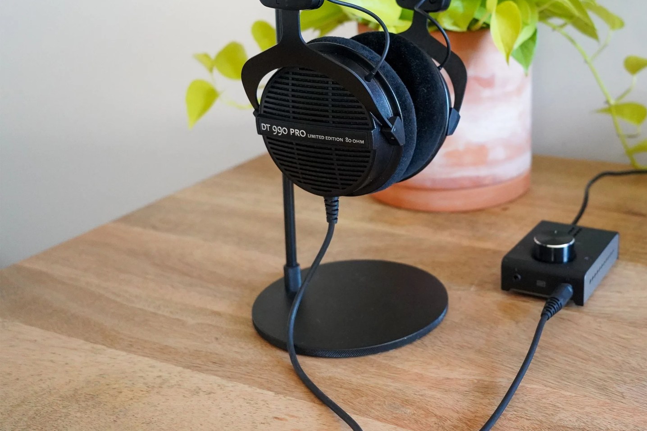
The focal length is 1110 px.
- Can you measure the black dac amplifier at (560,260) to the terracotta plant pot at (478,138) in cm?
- 17.6 centimeters.
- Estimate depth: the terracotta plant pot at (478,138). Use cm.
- 93.4 centimeters.
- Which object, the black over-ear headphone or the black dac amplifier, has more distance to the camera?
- The black dac amplifier.
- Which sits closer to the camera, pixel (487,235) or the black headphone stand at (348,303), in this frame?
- The black headphone stand at (348,303).
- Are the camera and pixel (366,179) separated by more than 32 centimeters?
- Yes.
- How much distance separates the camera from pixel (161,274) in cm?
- 83.3 centimeters.
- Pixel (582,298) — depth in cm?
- 76.8 centimeters.
